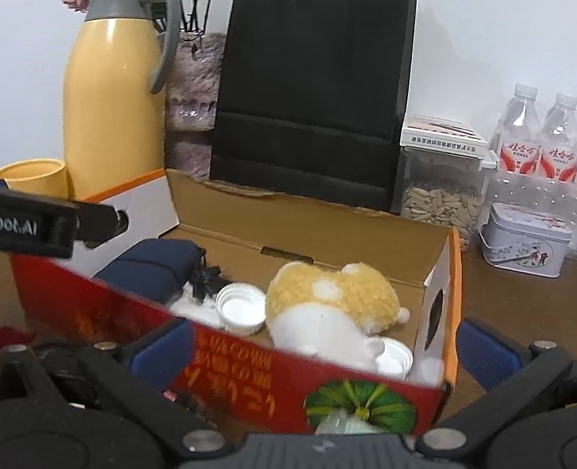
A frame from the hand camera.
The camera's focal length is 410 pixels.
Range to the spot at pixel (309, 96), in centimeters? Approximately 50.7 cm
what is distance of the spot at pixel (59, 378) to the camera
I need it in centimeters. Approximately 7.9 cm
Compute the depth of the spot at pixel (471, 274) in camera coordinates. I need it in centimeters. Approximately 43.9 cm
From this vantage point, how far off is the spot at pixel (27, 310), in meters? Approximately 0.296 m
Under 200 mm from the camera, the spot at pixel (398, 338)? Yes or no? No
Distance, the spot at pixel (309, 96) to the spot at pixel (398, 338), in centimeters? Approximately 32.9 cm
